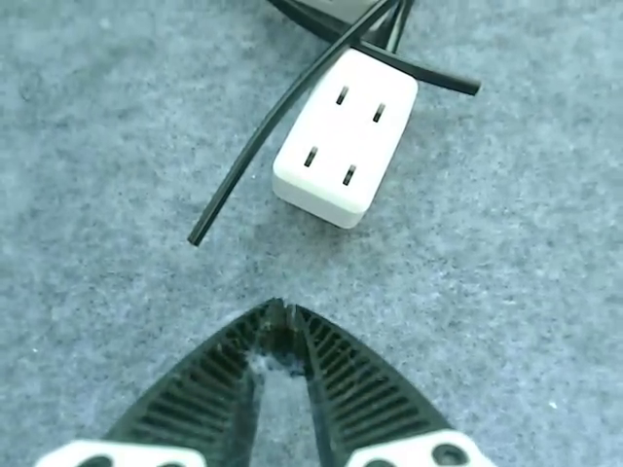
Verify: the spot at pixel (533, 213) has smaller depth from the camera than the spot at pixel (340, 189).
[A] No
[B] Yes
A
What distance is the white outlet block seen at (346, 146) from the camera at?
[A] 0.129 metres
[B] 0.267 metres
[C] 0.554 metres
[D] 1.149 metres
A
Checking: how far is the spot at pixel (426, 135) from my camera right now?
[A] 0.082 metres
[B] 0.153 metres
[C] 0.285 metres
B
What depth would a depth sensor at the camera report for the spot at pixel (20, 293)?
[A] 0.264 metres
[B] 0.909 metres
[C] 0.490 metres
[D] 0.142 metres
D
